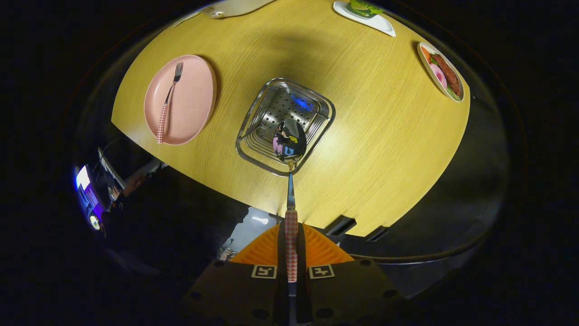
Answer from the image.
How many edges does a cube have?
Twelve edges
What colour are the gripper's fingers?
The gripper's fingers are orange.
Tell me the distance between the camera and the spot at column 403, row 191.
29.3 cm
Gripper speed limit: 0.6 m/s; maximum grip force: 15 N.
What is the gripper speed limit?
The gripper speed limit is 0.6 m/s.
Please tell me the depth of the spot at column 400, row 108 as seen from the camera.
19.4 cm
Give me the range from the camera to the pink plate at pixel column 194, row 99.
19.5 cm
what depth is the point at pixel column 384, row 136 at
22.5 cm
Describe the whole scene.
A gripper holds a utensil with a patterned handle over a light wood table, its far end reaching a metal tray with holes. A plate with a fork on it sits to the left, and two dishes holding what look like food items are near the far edge. The area around the table is dark.
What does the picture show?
It shows a wide-angle view of a gripper holding a utensil over a table with a metal tray and several dishes.
